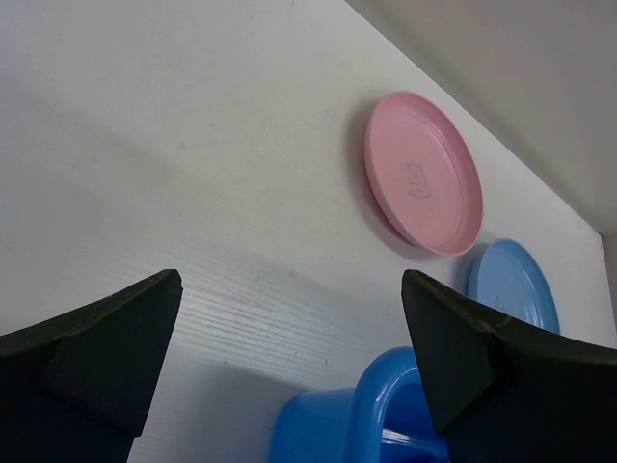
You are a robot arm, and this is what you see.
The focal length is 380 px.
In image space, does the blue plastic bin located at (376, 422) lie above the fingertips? no
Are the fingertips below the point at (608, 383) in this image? no
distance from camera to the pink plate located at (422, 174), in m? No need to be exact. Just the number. 0.45
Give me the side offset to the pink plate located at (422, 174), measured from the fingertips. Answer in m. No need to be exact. 0.14 right
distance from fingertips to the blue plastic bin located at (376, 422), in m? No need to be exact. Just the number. 0.08
